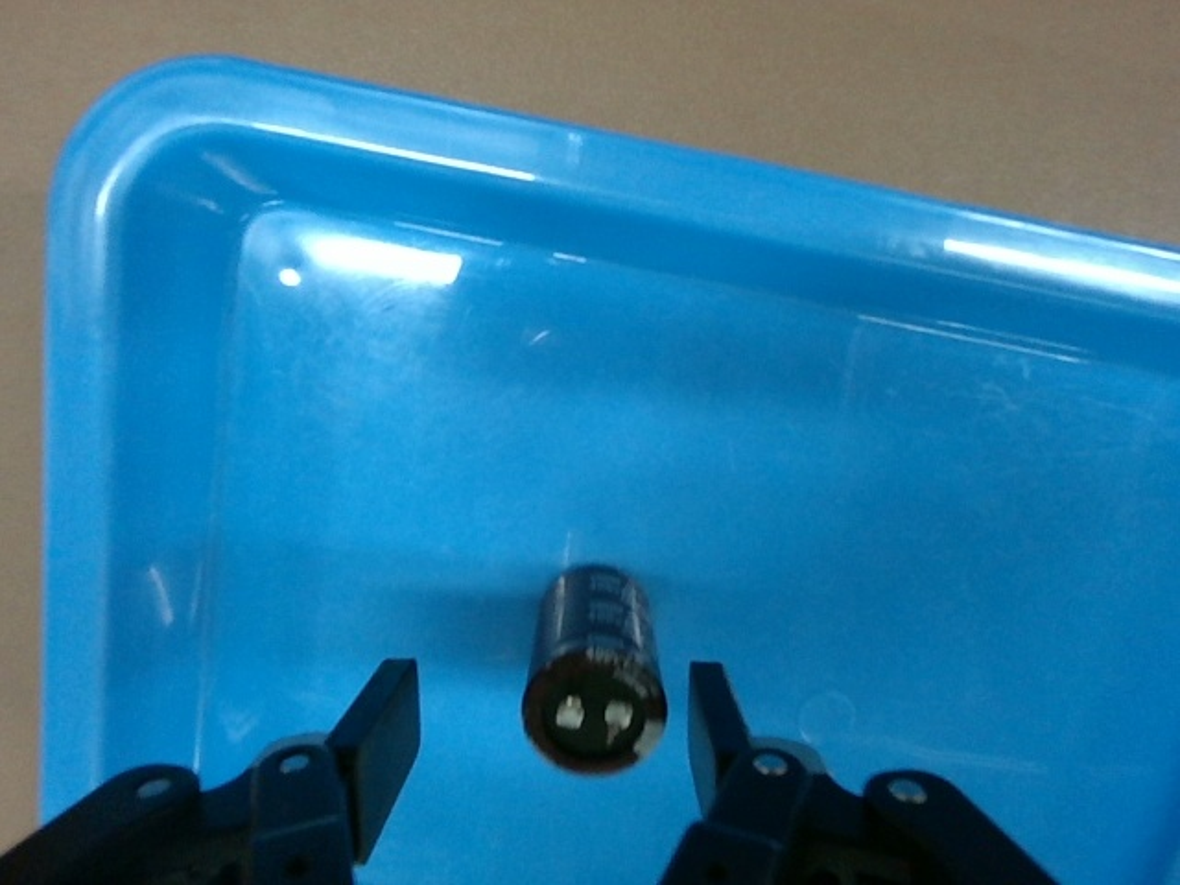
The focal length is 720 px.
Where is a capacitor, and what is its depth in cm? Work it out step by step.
Pixel: (594, 668)
Endpoints: (530, 670), (659, 670)
Span in pixels = 659 - 530 = 129 px
Physical span: about 2.7 cm
Depth = focal length * physical span / span in pixels = 720 * 2.7 / 129 = 15.1 cm
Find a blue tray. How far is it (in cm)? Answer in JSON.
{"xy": [150, 369], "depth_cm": 15.7}
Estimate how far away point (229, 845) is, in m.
0.103
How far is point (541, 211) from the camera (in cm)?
14.8
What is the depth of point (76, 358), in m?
0.145
